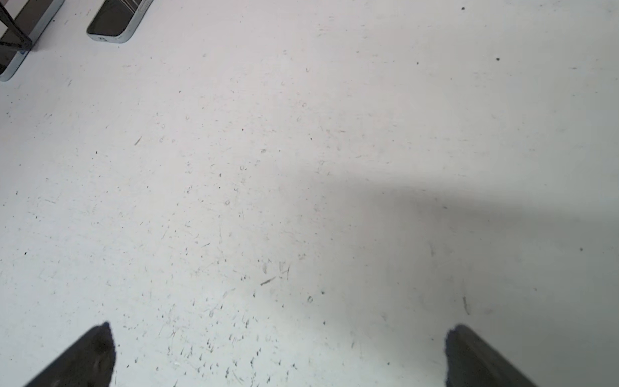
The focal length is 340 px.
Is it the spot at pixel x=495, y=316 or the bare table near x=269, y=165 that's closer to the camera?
The spot at pixel x=495, y=316
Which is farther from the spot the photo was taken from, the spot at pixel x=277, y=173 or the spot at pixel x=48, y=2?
The spot at pixel x=48, y=2
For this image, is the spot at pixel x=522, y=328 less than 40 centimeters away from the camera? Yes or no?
Yes
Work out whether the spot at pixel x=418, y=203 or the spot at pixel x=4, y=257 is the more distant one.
The spot at pixel x=4, y=257
